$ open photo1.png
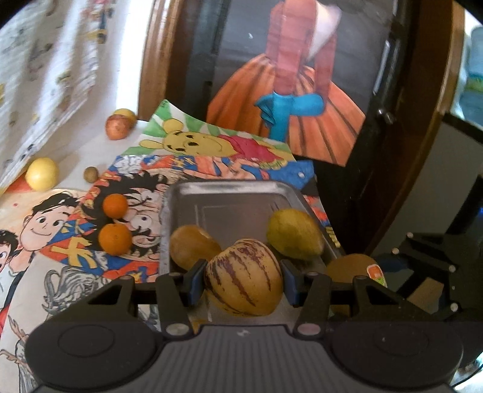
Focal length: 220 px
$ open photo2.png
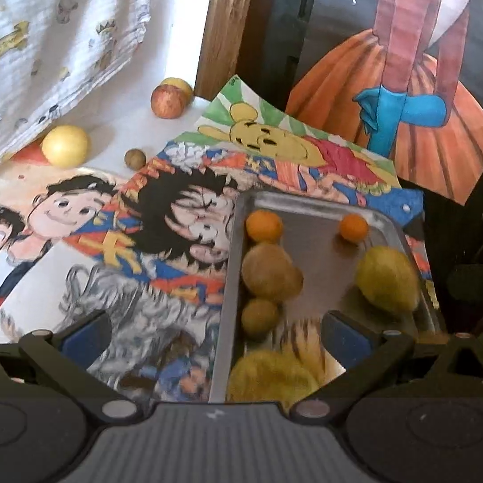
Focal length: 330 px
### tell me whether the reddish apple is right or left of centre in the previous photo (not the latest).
left

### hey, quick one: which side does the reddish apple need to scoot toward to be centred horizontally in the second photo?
right

